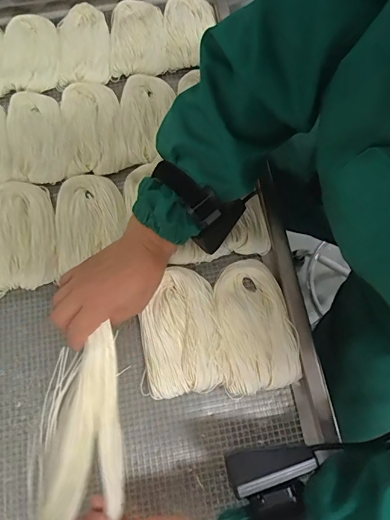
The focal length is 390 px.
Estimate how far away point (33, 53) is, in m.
0.573
